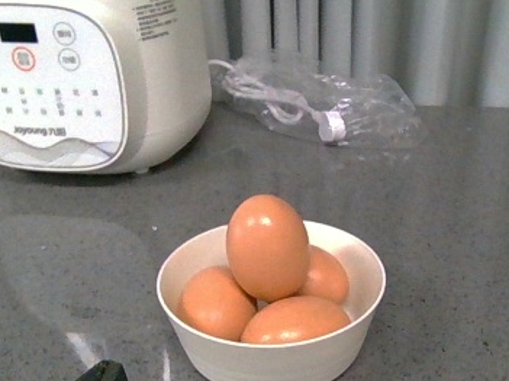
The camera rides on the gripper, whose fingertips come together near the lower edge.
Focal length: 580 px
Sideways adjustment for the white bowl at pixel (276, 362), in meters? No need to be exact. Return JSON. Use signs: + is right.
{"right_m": -0.02}
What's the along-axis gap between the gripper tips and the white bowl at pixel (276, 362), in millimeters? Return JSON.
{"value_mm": 126}
